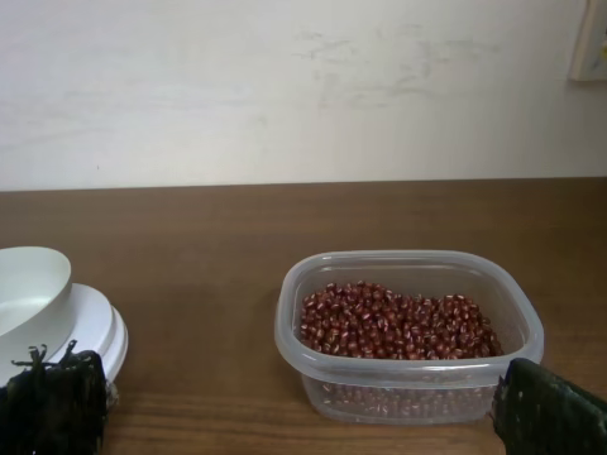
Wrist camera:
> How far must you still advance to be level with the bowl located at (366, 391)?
107mm
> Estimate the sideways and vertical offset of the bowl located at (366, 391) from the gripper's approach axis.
Right by 34mm and down by 116mm
